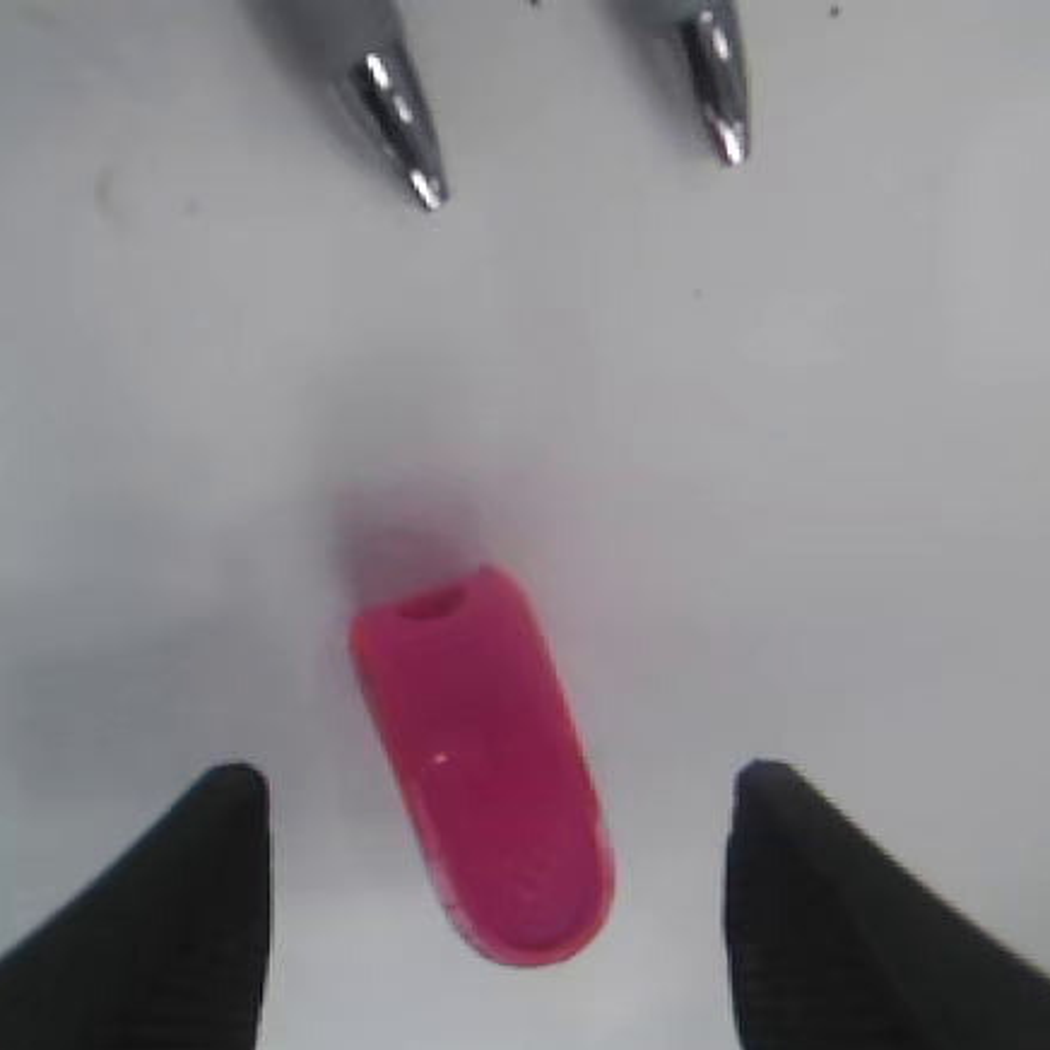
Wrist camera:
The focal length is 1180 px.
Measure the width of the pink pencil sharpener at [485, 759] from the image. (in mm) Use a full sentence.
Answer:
To fit around the pink pencil sharpener at [485, 759], the fingers should spread 19 mm.
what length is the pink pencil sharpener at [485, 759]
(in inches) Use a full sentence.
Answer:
The actual length of the pink pencil sharpener at [485, 759] is close to 1.7 in.
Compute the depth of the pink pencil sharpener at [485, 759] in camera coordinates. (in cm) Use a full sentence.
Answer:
The pink pencil sharpener at [485, 759] appears at a camera distance of 11.6 cm.
